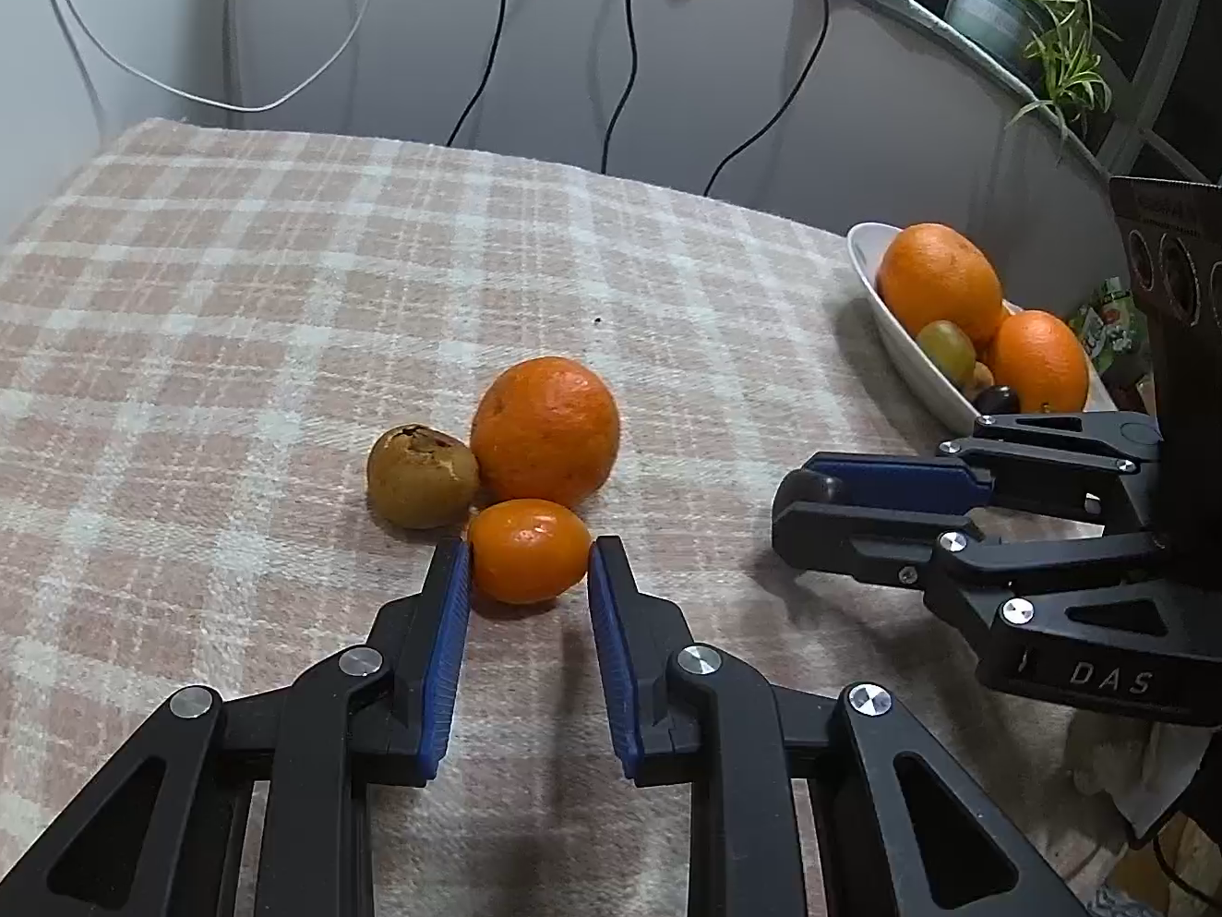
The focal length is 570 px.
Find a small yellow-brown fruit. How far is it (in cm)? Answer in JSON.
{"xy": [420, 471], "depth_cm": 12.7}
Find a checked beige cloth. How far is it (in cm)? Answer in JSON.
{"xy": [107, 500], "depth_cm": 11.7}
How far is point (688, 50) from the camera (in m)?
0.39
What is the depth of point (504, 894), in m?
0.08
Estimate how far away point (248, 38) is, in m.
0.35
